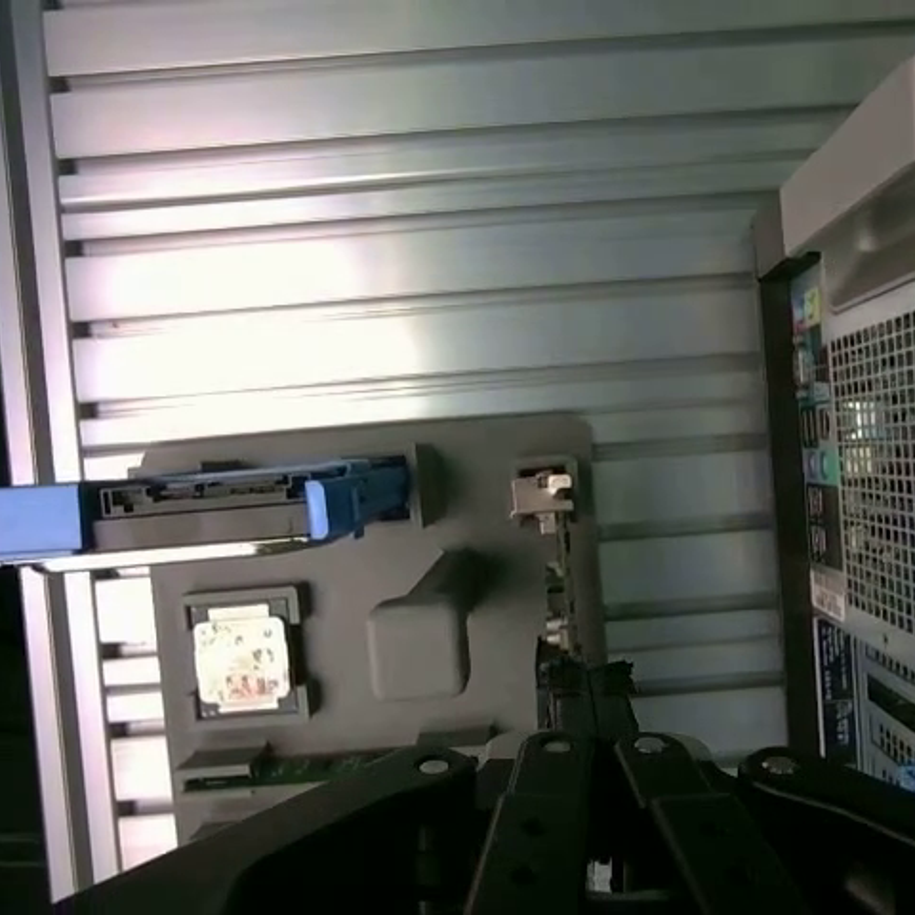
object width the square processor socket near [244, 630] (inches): 1.9
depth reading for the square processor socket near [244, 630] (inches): 13.8
